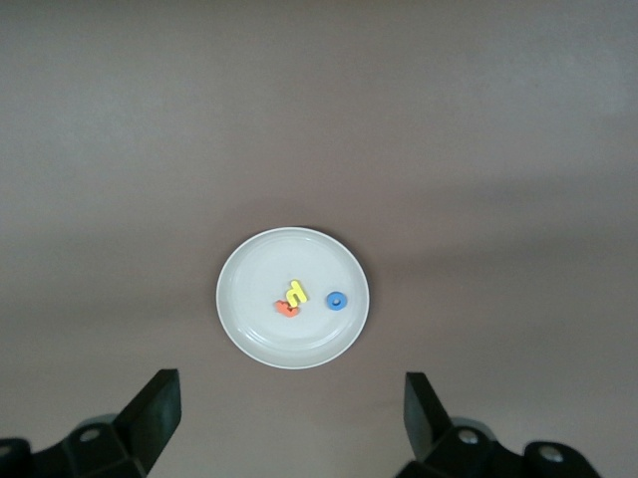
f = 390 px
| direct distance the beige plate at (258, 284)–the spot at (494, 183) | 32.7 centimeters |
| the beige plate at (258, 284) depth from viewpoint | 51.0 centimeters |
| camera depth of the spot at (81, 250) | 50.8 centimeters |
| the spot at (159, 326)/the spot at (221, 48) farther from lens | the spot at (159, 326) |
